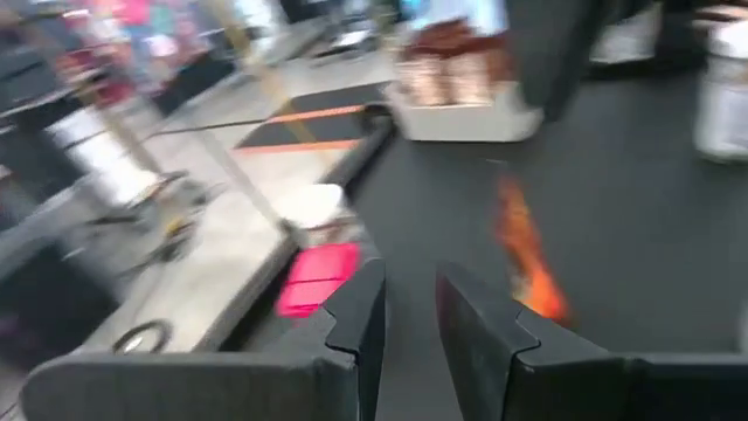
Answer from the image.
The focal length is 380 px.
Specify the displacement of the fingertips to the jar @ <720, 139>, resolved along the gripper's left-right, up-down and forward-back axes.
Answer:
It's 0.29 meters right, 0.01 meters up and 0.23 meters forward.
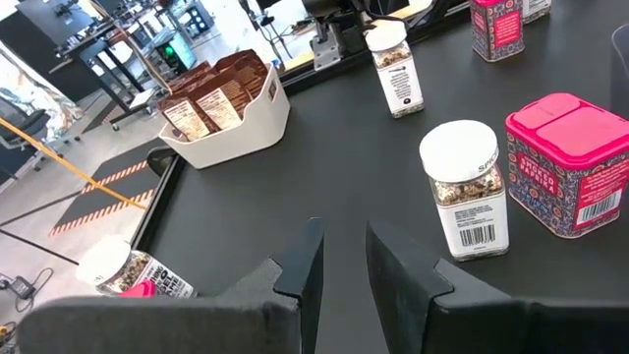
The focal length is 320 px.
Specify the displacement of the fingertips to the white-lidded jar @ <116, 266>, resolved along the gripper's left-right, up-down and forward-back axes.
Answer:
It's 0.18 meters left, 0.11 meters down and 0.13 meters forward.
